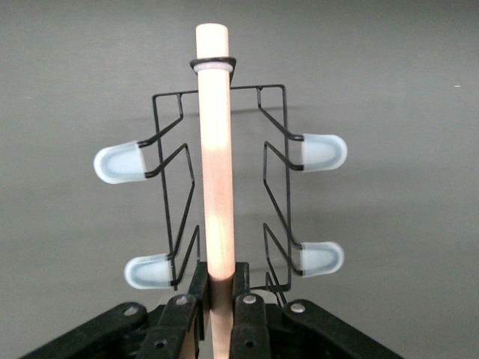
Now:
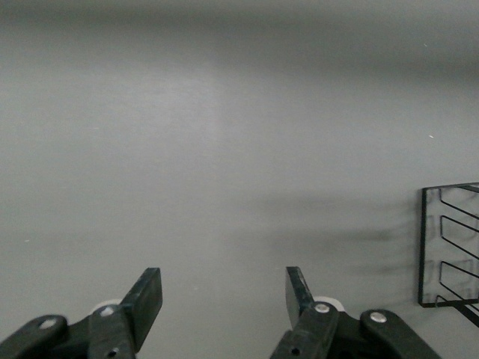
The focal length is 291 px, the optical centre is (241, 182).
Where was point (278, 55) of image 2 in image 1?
out of view
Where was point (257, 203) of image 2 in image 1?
[246, 181]
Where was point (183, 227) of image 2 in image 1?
[156, 218]
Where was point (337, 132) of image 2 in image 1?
[340, 86]
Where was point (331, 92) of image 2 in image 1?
[331, 34]
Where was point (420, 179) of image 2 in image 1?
[442, 141]
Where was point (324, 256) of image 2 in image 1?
[330, 240]
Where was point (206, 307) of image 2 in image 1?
hidden
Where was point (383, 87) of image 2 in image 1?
[397, 25]
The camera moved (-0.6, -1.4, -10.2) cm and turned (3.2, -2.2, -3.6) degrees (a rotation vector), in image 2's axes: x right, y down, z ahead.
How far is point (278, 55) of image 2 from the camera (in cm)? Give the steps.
In image 1: out of view, so can't triangulate
Depth ≈ 48.1 cm
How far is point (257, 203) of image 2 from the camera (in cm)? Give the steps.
In image 1: (246, 181)
Lens distortion: small
Without the rotation = (246, 181) rotated by (-3.2, 2.2, 3.6) degrees = (257, 198)
Shift in y = 198 - 203 = -5 px, too small to triangulate
Depth ≈ 51.8 cm
